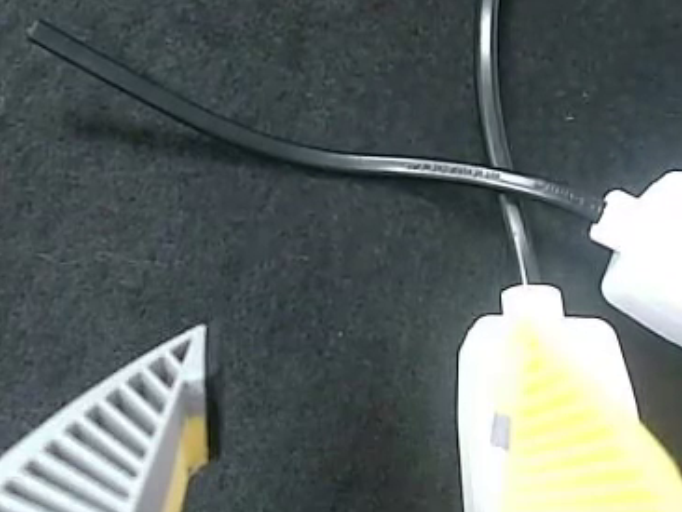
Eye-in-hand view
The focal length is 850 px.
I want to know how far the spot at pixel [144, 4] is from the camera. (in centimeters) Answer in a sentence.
The camera sees the spot at pixel [144, 4] at a depth of 20.1 centimeters.
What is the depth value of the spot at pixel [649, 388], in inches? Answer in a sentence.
The distance from the camera to the spot at pixel [649, 388] is 7.3 inches.
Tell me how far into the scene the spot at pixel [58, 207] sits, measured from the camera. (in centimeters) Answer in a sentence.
In camera coordinates, the spot at pixel [58, 207] has a depth of 18.3 centimeters.
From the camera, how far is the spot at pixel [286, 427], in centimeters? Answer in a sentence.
The spot at pixel [286, 427] is at a depth of 17.4 centimeters.
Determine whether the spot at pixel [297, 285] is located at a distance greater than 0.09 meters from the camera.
Yep
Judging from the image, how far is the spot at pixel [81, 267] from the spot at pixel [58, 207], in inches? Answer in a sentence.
The distance from the spot at pixel [81, 267] to the spot at pixel [58, 207] is 0.6 inches.
